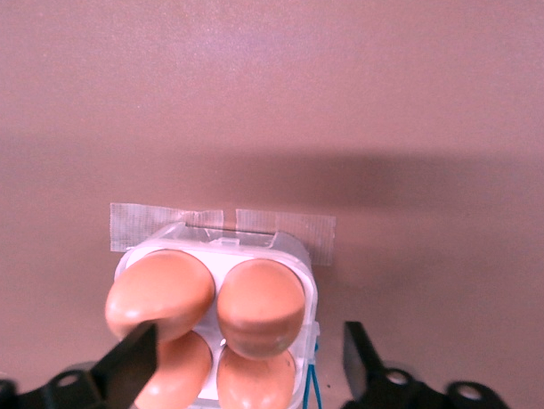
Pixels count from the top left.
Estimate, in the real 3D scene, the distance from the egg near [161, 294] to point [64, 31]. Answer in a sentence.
It comes to 143 millimetres.
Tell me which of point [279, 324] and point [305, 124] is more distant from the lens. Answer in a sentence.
My answer is point [305, 124].
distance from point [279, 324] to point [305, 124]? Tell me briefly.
Around 101 millimetres.
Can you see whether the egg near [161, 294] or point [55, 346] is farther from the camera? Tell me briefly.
Point [55, 346], I'd say.
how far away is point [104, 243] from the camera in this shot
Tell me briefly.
Looks like 207 millimetres.
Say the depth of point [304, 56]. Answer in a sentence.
It's 172 millimetres away.
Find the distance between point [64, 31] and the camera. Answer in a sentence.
The camera is 176 millimetres from point [64, 31].
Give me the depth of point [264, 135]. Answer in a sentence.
The depth is 184 millimetres.
